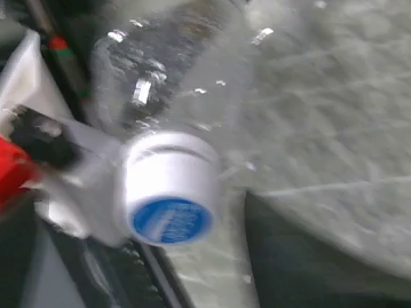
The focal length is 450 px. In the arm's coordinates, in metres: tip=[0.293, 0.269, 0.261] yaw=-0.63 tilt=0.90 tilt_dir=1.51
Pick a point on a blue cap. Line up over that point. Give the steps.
Blue cap: at (171, 203)
Spot straight below the gripper: (329, 126)
Offset right in the image ~ 0.022 m, ignoring height (the point only appears left of the landing spot because of the viewpoint)
Offset up in the image ~ 0.005 m, ignoring height (the point only appears below the landing spot because of the viewpoint)
Image right, in the arm's axes = (cos(yaw), sin(yaw)) = (cos(-0.63), sin(-0.63)) = (0.808, -0.589)
Image up, in the arm's axes = (-sin(yaw), cos(yaw)) = (0.589, 0.808)
Move = offset right * image right + offset up * image up = 0.022 * (0.808, -0.589) + 0.005 * (0.589, 0.808) = (0.021, -0.009) m
Goal = tip + move = (0.293, 0.269) + (0.021, -0.009) = (0.314, 0.260) m
Distance to move = sqrt(0.021**2 + (-0.009)**2) = 0.023 m
Lined up before the move (within 0.02 m)? 0.023 >= 0.02, so no
